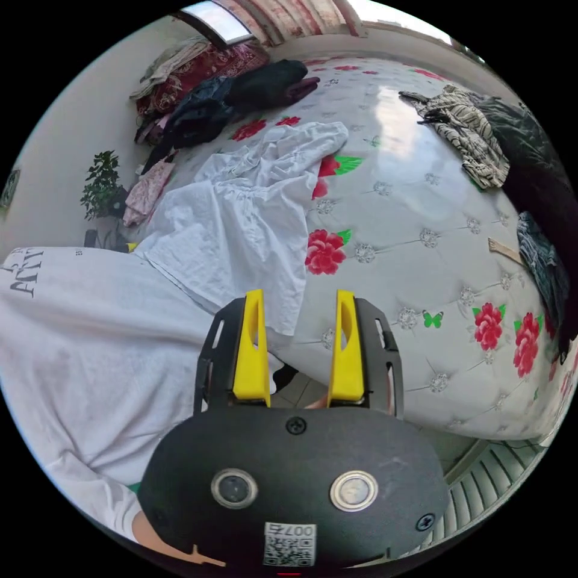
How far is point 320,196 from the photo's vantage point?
348 millimetres

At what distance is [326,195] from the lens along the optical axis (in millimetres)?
344

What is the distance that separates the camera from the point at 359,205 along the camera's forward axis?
1.038ft

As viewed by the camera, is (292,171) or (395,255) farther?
(292,171)

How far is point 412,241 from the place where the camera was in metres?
0.27

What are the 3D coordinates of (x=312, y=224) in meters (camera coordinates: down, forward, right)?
(-0.153, 0.346, 0.050)

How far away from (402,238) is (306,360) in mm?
315

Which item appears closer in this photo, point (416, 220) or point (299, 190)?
point (416, 220)

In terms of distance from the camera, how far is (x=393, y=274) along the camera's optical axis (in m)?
0.28

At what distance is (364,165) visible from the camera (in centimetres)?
31.9

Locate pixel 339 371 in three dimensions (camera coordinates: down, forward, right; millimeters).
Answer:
(32, 65, 21)

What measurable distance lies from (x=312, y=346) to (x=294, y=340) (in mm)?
37

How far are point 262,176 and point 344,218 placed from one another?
280 mm

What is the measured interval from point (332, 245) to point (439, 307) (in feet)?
0.81

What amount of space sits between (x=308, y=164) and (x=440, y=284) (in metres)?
0.42

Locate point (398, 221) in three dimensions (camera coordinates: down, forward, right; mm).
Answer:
(-151, 285, 224)

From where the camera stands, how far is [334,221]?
33.1cm

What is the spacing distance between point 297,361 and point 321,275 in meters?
0.18

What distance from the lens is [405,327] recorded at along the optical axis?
0.861 feet

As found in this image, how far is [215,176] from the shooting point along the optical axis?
513 millimetres

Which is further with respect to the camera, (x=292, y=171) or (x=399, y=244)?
(x=292, y=171)
